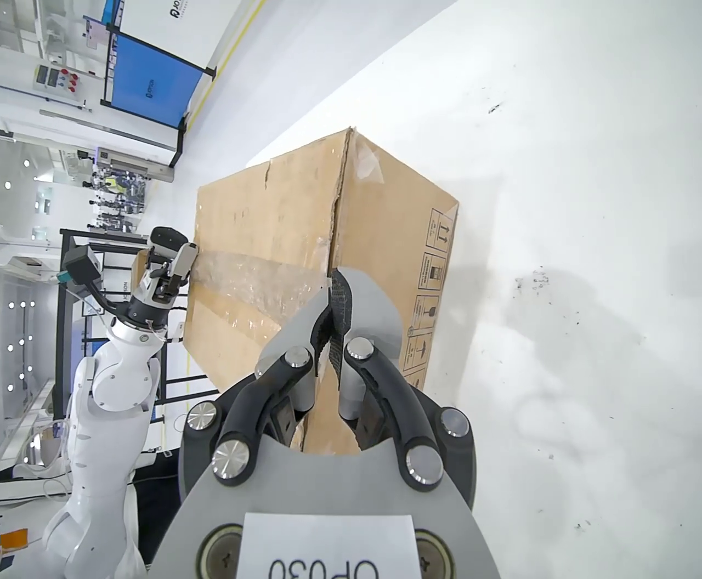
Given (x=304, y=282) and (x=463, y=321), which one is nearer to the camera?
(x=304, y=282)

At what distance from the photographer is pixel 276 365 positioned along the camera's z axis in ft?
0.27

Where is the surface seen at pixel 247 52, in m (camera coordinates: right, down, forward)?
(-0.842, -2.210, 2.465)

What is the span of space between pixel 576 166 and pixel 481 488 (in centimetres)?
29.1

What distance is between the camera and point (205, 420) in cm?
7.1

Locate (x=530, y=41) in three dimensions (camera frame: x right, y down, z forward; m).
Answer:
(0.177, -0.216, 0.214)

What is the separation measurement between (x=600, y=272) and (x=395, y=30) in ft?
4.93

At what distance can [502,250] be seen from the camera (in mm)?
231

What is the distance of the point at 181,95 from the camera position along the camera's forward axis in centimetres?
338.5

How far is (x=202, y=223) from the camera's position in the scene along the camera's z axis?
0.36 meters

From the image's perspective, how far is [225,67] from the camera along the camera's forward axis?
2899 mm

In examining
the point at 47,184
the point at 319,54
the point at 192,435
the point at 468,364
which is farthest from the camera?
the point at 47,184

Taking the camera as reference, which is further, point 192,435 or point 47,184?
point 47,184

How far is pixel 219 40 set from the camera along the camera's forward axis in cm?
272.1

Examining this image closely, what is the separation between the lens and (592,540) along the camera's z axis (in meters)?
0.17

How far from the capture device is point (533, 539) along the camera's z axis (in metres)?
0.20

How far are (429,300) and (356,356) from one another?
19.0cm

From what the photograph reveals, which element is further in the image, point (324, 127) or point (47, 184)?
point (47, 184)

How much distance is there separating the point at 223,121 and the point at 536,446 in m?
3.52

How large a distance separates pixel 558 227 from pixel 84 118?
16.478 ft

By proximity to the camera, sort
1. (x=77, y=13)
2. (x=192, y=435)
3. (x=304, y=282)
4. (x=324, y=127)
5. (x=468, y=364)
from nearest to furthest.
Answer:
(x=192, y=435) → (x=304, y=282) → (x=468, y=364) → (x=324, y=127) → (x=77, y=13)

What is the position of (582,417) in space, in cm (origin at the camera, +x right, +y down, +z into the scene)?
(18.6, 10.2, 18.3)

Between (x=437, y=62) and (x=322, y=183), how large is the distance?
0.818 ft
